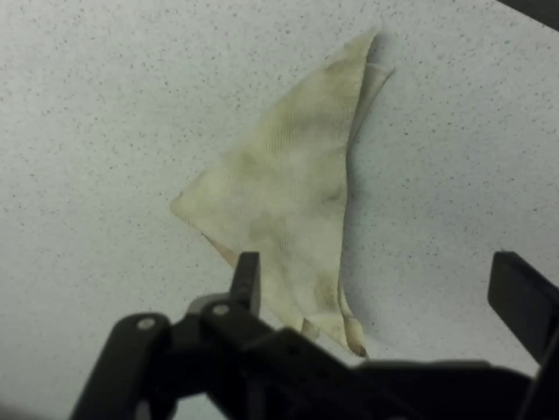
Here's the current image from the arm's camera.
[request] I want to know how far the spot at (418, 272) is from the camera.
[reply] 37.2 cm.
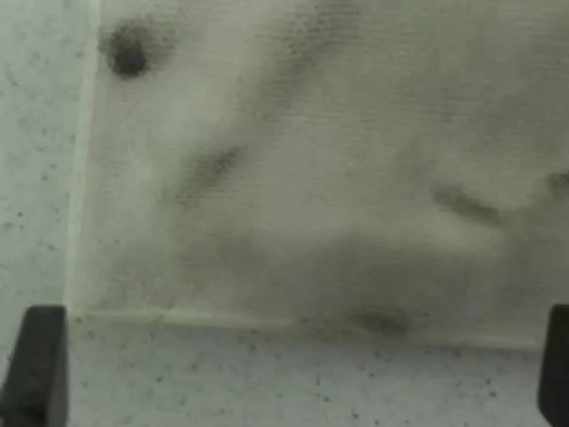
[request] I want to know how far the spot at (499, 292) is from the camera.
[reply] 27.0 cm.
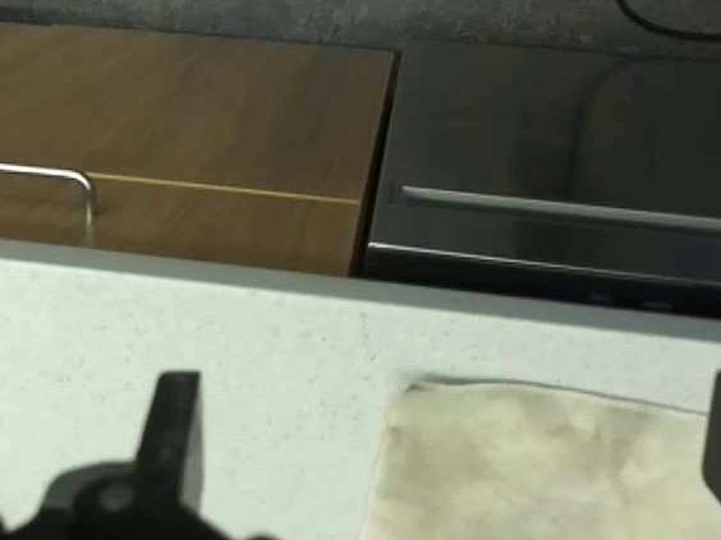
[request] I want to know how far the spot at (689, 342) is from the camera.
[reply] 48.4 cm.
